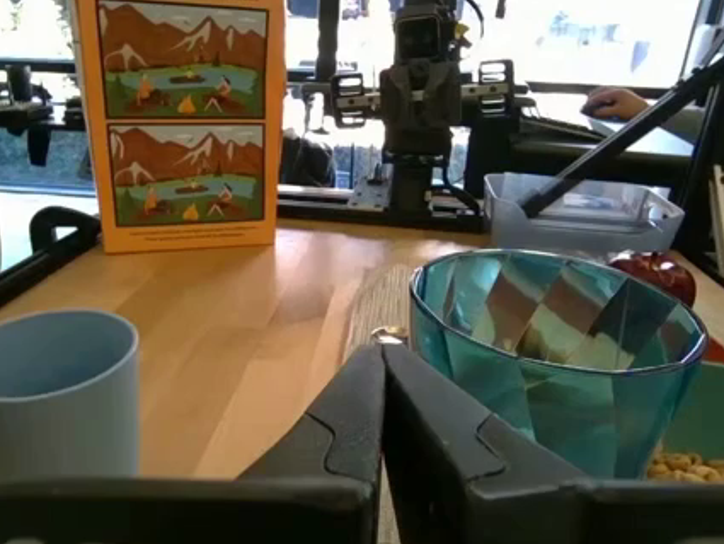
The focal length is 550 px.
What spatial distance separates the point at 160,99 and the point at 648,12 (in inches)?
132.76

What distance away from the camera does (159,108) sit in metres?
0.55

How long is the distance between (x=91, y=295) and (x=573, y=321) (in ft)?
1.48

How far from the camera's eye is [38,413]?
0.674 ft

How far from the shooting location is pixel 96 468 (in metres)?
0.23

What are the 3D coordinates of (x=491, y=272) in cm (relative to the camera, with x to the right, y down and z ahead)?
(4.5, 0.0, 19.8)

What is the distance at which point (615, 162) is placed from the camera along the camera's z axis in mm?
998

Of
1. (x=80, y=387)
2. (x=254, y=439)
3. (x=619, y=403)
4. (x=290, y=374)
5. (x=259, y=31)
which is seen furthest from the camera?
(x=259, y=31)

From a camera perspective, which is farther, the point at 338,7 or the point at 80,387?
the point at 338,7

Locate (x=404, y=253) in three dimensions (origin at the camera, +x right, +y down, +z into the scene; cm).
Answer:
(4.9, -2.2, 65.9)

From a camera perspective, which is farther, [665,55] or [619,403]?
[665,55]

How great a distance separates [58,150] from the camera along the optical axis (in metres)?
3.24

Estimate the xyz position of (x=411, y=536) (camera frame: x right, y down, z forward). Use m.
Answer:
(0.007, 0.039, 0.082)

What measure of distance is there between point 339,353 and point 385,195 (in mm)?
413

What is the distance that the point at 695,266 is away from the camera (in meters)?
0.69

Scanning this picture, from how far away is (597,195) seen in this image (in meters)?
0.75

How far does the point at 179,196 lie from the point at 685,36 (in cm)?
345.7

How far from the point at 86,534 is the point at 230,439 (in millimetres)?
320

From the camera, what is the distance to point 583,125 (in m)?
1.09

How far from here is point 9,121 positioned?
6.434ft

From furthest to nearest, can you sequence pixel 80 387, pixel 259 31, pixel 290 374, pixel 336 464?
1. pixel 259 31
2. pixel 290 374
3. pixel 80 387
4. pixel 336 464

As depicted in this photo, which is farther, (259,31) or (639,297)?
(259,31)

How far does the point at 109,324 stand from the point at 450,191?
0.63 m
